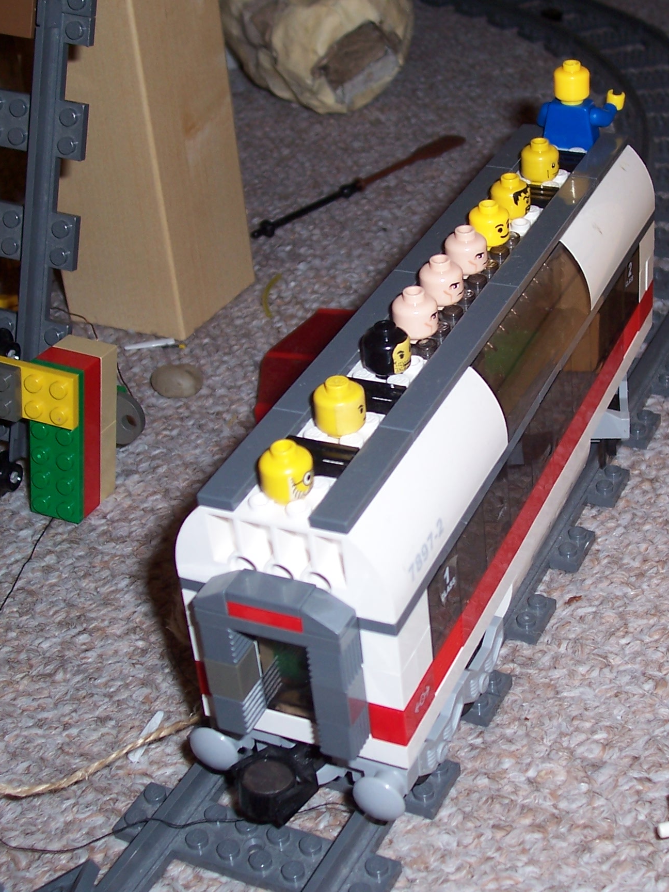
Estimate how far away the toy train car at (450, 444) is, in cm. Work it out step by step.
Endpoints: (612, 130), (276, 754)
True span ≈ 18.0 cm
Span in pixels = √((612 - 276)² + (754 - 130)²) = 709 px
Focal length ≈ 1440 px
Distance from the camera = focal length · true span / span in pixels = 1440 · 18.0 / 709 = 36.6 cm
